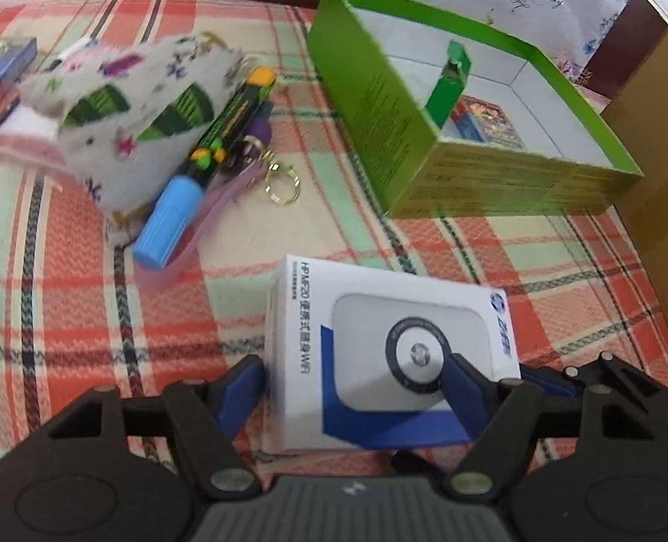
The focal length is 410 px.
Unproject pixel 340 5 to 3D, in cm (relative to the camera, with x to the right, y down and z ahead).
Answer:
(0.3, -19.7, 25.6)

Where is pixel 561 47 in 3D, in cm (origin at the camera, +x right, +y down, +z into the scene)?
(37.2, -37.2, 52.1)

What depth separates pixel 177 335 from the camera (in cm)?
16.5

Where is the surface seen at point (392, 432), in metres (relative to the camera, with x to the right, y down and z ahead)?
(0.020, 0.058, 0.137)

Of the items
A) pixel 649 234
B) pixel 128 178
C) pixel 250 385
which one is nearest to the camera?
pixel 250 385

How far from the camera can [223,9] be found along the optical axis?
0.339 m

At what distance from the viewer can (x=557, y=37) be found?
1.645 feet

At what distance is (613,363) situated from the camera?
17.3cm

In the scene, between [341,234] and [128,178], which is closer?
[128,178]

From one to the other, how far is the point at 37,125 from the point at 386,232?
0.677 feet

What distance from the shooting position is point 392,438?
136 mm

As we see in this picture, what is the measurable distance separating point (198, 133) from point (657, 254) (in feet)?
1.358

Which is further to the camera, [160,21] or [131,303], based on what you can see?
[160,21]

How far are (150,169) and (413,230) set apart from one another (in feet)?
0.498

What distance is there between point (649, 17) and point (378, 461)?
859mm

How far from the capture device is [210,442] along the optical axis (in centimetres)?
7.1

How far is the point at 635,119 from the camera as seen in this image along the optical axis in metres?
0.335

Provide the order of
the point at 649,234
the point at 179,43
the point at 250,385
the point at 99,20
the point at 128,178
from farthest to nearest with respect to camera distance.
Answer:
the point at 649,234, the point at 99,20, the point at 179,43, the point at 128,178, the point at 250,385

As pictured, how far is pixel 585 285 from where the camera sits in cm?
27.4

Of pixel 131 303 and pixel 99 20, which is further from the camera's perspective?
pixel 99 20

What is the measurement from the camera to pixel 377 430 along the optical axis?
13.5 cm

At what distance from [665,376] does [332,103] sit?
358 mm

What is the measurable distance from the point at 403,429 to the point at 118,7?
0.425 m
